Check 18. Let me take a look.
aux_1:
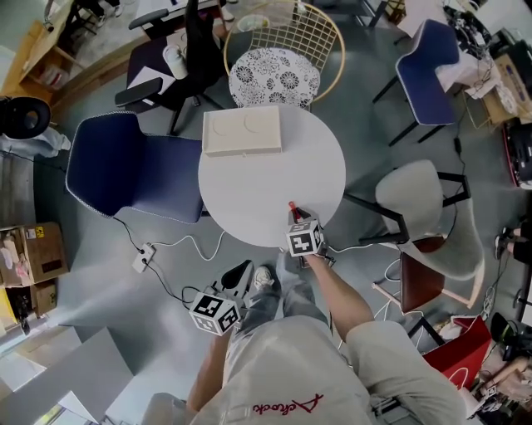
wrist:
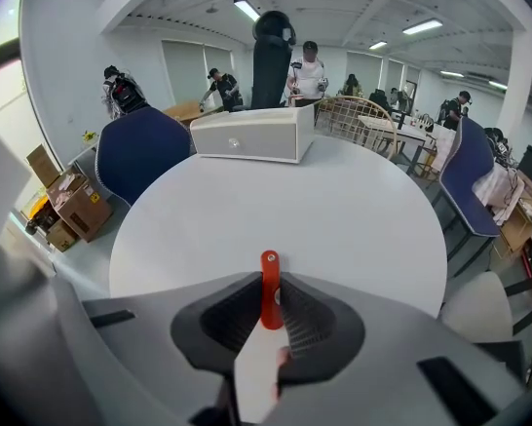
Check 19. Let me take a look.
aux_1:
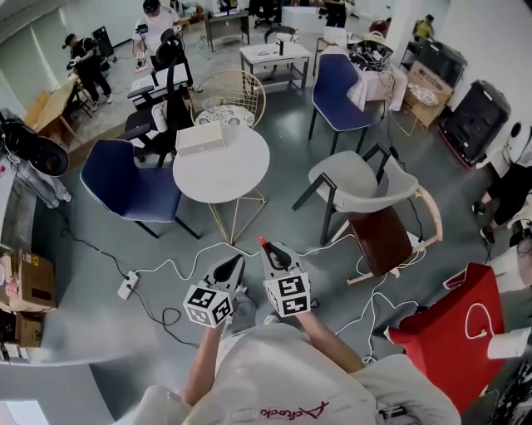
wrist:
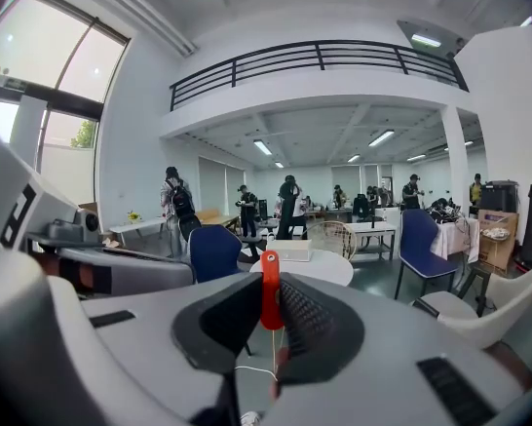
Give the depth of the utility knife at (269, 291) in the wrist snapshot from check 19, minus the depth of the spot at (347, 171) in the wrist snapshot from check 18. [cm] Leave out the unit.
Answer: -10.4
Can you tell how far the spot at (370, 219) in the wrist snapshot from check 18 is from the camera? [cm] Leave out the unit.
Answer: 14.4
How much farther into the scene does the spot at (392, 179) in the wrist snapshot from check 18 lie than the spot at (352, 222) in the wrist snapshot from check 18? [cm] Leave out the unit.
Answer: 3.9
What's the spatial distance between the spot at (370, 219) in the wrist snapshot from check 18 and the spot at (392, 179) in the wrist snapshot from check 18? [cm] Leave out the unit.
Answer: 10.9
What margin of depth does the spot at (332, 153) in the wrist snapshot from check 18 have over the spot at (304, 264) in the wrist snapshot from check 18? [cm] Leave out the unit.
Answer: 13.1
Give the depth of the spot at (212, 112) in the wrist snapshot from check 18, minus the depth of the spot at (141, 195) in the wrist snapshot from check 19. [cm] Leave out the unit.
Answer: 50.1
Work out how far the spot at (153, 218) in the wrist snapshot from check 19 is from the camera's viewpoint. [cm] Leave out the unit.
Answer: 247.6
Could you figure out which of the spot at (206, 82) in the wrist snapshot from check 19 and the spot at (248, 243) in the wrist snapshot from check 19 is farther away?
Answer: spot at (206, 82) in the wrist snapshot from check 19
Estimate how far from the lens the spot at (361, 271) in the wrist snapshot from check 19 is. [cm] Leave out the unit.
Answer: 169.4
